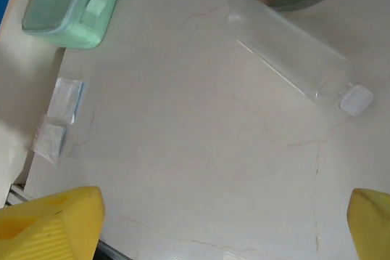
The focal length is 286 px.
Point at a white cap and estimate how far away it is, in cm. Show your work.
Location: (356, 100)
Endpoints: (347, 112), (366, 88)
Size in the image = √((366 - 347)² + (112 - 88)²) = 31 px
Physical size ≈ 3.0 cm
Depth = focal length × physical size / size in the image = 286 × 3.0 / 31 = 27.7 cm
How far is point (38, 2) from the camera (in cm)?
66.0
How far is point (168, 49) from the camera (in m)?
0.510
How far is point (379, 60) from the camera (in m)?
0.316
